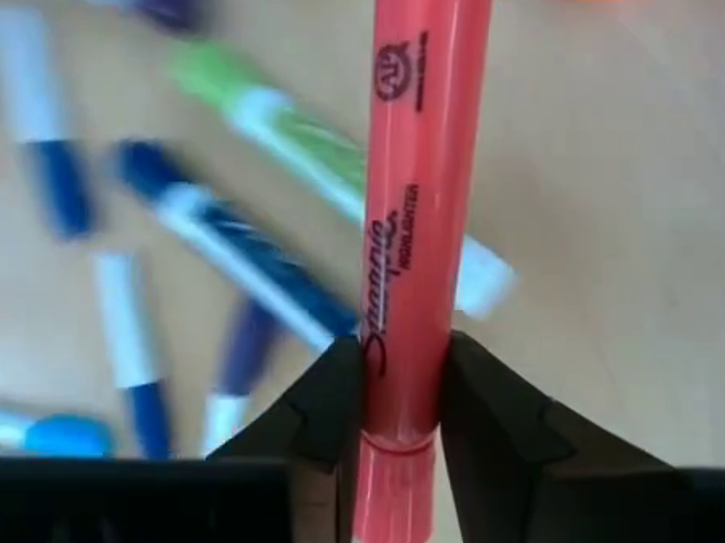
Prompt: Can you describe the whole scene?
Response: Dark gripper fingers hold a reddish-pink Sharpie highlighter upright in front of the camera. Behind it, several blurry markers with white on their barrels and blue, green or purple parts lie scattered on a plain beige surface.

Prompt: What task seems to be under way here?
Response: A gripper seems to be picking up writing tools from a pile scattered on a surface.

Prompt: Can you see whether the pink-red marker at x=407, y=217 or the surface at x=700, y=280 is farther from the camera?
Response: surface at x=700, y=280

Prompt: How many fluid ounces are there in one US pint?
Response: 16 fluid ounces

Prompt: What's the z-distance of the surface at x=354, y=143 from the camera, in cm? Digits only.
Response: 16.2

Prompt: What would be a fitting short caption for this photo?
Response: Gripper holding a highlighter

